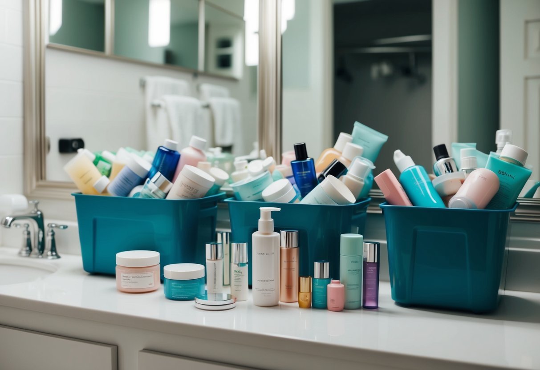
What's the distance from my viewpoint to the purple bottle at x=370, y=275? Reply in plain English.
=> The distance from the camera to the purple bottle at x=370, y=275 is 1.40 m.
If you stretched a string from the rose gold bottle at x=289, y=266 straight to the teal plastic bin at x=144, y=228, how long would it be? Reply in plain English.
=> Taking depth into account, the rose gold bottle at x=289, y=266 and the teal plastic bin at x=144, y=228 are 0.34 m apart.
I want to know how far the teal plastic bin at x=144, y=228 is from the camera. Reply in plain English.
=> In this image, the depth of the teal plastic bin at x=144, y=228 is roughly 1.61 m.
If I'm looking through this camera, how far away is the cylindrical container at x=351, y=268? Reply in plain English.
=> The camera is separated from the cylindrical container at x=351, y=268 by 1.40 m.
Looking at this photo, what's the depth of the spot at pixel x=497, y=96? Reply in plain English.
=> The spot at pixel x=497, y=96 lies at roughly 1.57 m from the camera.
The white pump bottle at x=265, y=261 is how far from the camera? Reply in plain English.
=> The distance between the lens and the white pump bottle at x=265, y=261 is 1.41 m.
